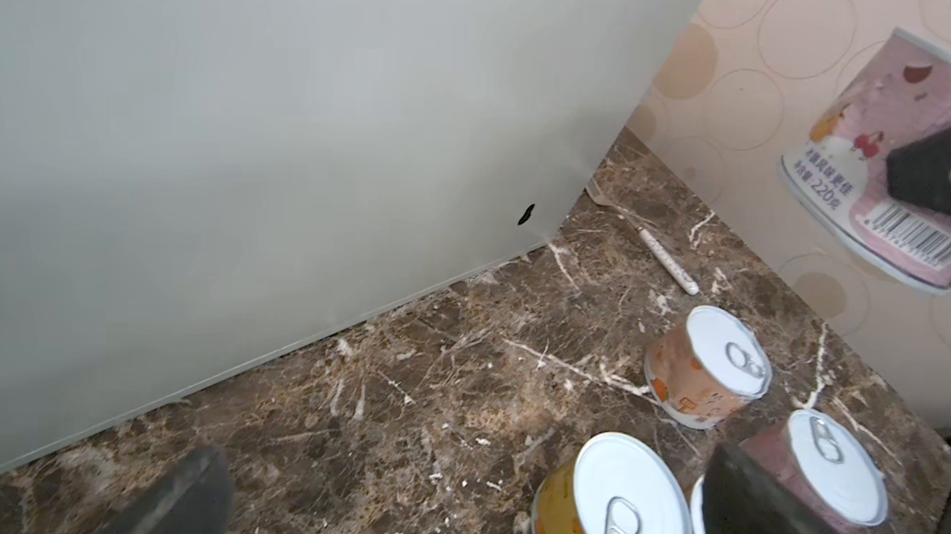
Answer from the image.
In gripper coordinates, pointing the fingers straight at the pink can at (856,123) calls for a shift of 14 cm to the right and 3 cm up.
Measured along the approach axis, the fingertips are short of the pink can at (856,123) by 10 cm.
